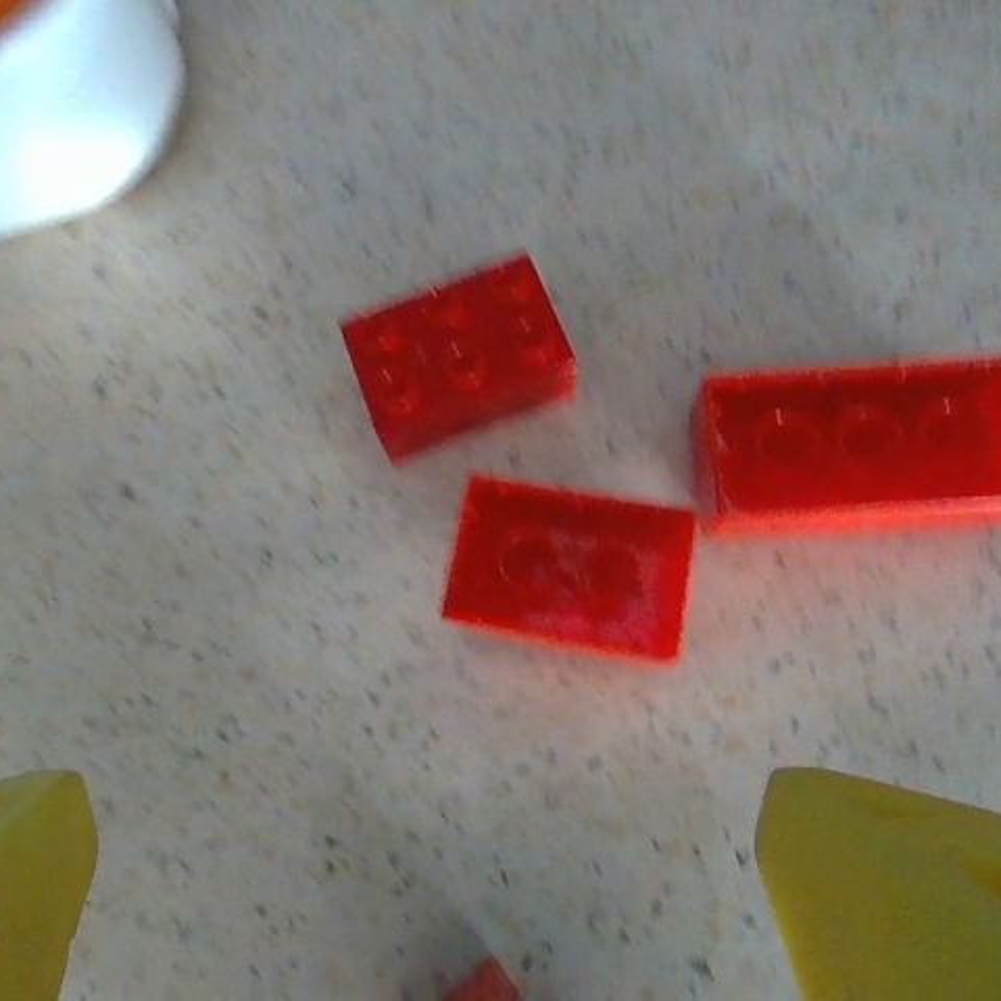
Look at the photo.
true width of the red lego brick at (x=472, y=353): 1.3 inches
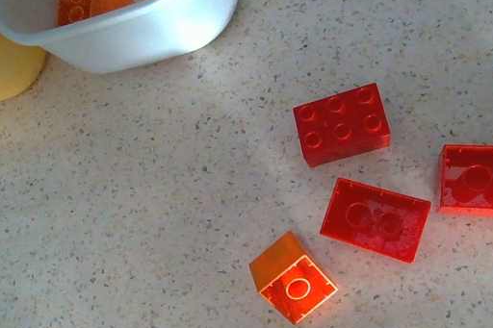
true width of the chunky red plastic lego brick at (x=377, y=219): 1.2 inches
